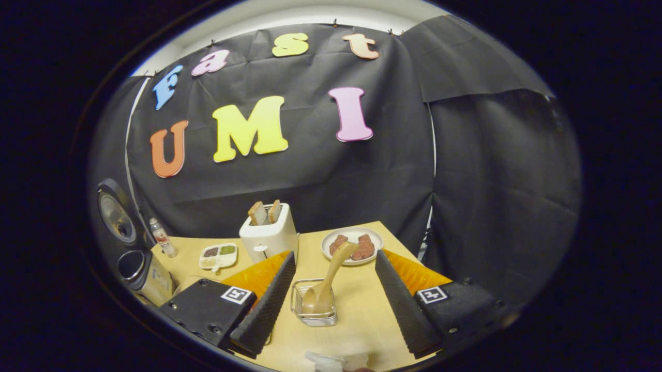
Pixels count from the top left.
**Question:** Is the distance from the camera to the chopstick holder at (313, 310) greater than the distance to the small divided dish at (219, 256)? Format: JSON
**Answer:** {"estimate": false}

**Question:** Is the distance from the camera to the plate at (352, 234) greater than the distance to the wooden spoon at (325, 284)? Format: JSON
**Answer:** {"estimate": true}

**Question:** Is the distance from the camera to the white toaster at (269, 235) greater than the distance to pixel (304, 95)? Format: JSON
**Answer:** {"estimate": false}

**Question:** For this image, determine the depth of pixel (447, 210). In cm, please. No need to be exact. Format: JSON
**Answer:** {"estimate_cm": 72}

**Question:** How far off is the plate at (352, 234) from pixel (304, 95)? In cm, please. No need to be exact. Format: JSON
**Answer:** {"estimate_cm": 71}

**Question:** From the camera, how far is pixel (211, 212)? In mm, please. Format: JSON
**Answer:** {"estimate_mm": 640}

